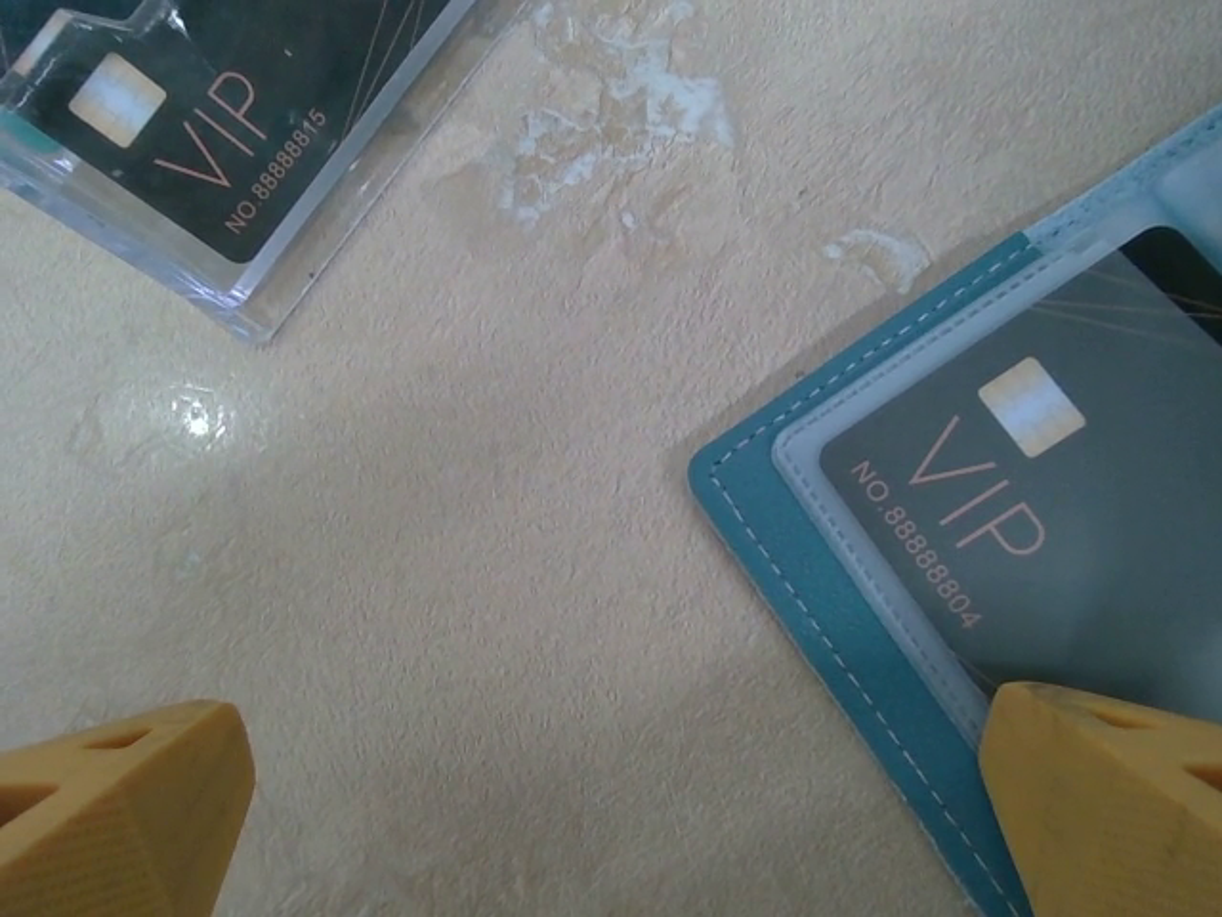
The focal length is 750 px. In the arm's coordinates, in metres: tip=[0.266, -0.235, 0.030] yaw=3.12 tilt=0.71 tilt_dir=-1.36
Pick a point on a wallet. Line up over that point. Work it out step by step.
Wallet: pixel (749, 512)
Spot straight below the gripper: (629, 712)
Gap right in the picture: about 0.018 m
Gap up in the picture: about 0.028 m
Picture right, in the arm's axes = (cos(yaw), sin(yaw)) = (cos(3.12), sin(3.12)) = (-1.000, 0.022)
Picture up, in the arm's axes = (-sin(yaw), cos(yaw)) = (-0.022, -1.000)
Move = gap right * picture right + gap up * picture up = 0.018 * (-1.000, 0.022) + 0.028 * (-0.022, -1.000) = (-0.019, -0.028) m
New position = tip + move = (0.266, -0.235) + (-0.019, -0.028) = (0.247, -0.263) m
Length of the move = sqrt((-0.019)^2 + (-0.028)^2) = 0.034 m
Lined up to begin with (within 0.02 m)? 0.034 >= 0.02, so no
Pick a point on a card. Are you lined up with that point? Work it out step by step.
Card: pixel (1032, 516)
Spot straight below the gripper: (629, 712)
Gap right in the picture: about 0.054 m
Gap up in the picture: about 0.026 m
Picture right, in the arm's axes = (cos(yaw), sin(yaw)) = (cos(3.12), sin(3.12)) = (-1.000, 0.022)
Picture up, in the arm's axes = (-sin(yaw), cos(yaw)) = (-0.022, -1.000)
Move = gap right * picture right + gap up * picture up = 0.054 * (-1.000, 0.022) + 0.026 * (-0.022, -1.000) = (-0.055, -0.025) m
New position = tip + move = (0.266, -0.235) + (-0.055, -0.025) = (0.211, -0.260) m
Length of the move = sqrt((-0.055)^2 + (-0.025)^2) = 0.060 m
Lined up (within 0.02 m)? 0.060 >= 0.02, so no
